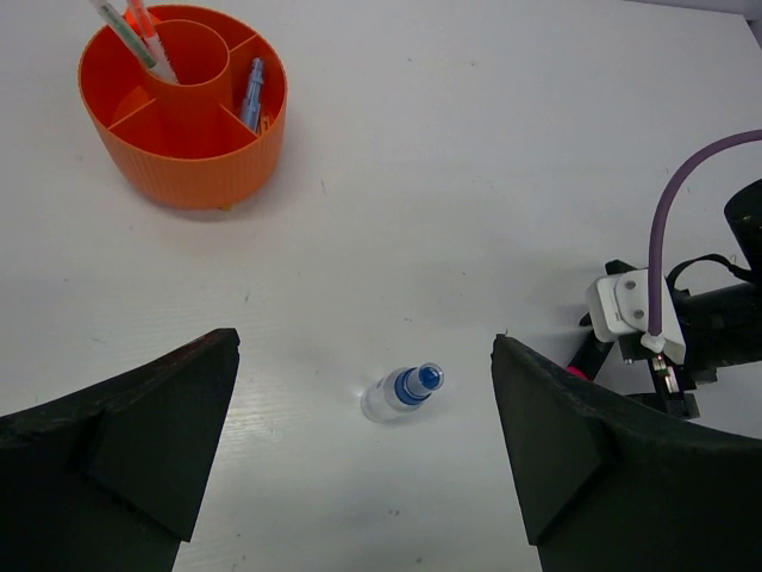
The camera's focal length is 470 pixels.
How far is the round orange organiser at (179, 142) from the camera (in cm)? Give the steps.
Real span ≈ 15.2 cm
Edge pixels: (106, 147), (279, 60)
Span in pixels = √((279 - 106)² + (147 - 60)²) = 194 px
Depth = focal length · real span / span in pixels = 470 · 15.2 / 194 = 36.8 cm
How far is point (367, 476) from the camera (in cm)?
37.3
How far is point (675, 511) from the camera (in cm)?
5.9
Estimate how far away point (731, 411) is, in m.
0.479
